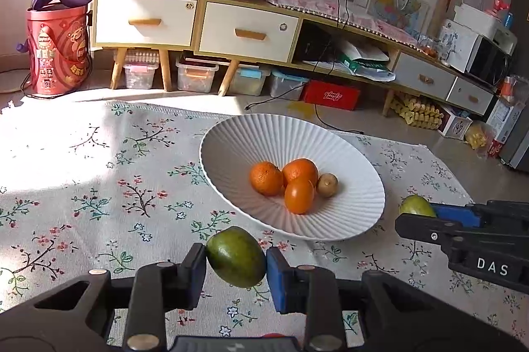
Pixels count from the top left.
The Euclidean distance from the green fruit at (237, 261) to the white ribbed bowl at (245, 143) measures 24 centimetres.
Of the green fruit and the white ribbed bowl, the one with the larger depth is the white ribbed bowl.
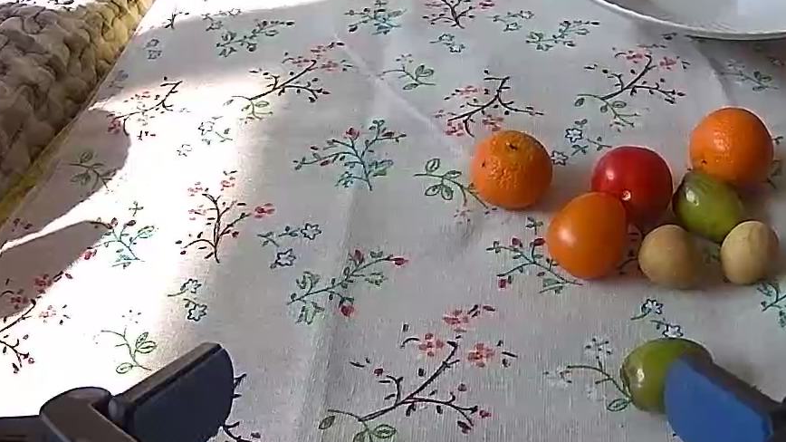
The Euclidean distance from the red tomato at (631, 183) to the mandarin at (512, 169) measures 5 centimetres.
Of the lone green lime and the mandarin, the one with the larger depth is the mandarin.
